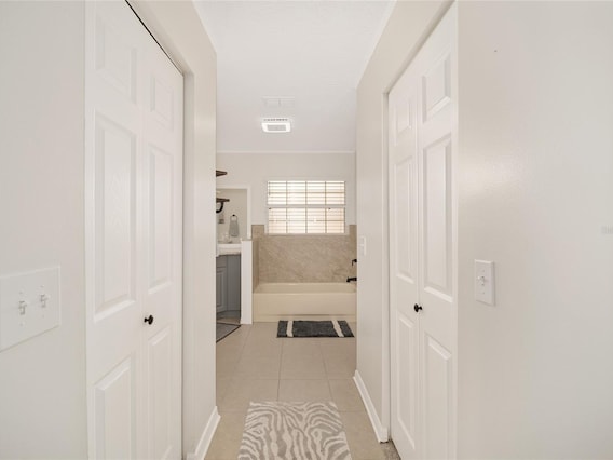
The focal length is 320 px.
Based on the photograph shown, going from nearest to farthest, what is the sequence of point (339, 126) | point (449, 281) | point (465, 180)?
1. point (465, 180)
2. point (449, 281)
3. point (339, 126)

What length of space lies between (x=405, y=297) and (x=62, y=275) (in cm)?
145

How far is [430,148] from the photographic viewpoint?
1.35 metres

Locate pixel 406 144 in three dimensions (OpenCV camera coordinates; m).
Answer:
(0.50, -0.43, 1.61)

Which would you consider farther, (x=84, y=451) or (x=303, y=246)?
(x=303, y=246)

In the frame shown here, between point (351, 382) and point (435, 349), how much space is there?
1.47 meters

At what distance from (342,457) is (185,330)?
1084 mm

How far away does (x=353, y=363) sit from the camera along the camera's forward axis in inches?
116

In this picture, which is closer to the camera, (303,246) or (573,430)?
(573,430)

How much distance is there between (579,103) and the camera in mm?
634

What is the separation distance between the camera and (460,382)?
1070mm

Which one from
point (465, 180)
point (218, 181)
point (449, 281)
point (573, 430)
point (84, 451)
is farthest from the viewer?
point (218, 181)

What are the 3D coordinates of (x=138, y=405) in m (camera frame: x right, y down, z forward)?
(-0.63, 0.65, 1.16)

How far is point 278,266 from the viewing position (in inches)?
208

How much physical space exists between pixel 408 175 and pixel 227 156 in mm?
4037

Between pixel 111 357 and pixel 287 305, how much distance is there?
3.40 m

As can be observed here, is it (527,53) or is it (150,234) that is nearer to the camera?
(527,53)

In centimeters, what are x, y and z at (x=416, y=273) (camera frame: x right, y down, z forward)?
(51, 21, 152)

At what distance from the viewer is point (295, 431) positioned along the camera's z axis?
192 cm

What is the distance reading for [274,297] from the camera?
4299mm

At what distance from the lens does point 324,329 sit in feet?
12.9

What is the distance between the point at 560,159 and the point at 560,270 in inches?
9.0

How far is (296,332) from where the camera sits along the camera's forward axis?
3.83 metres
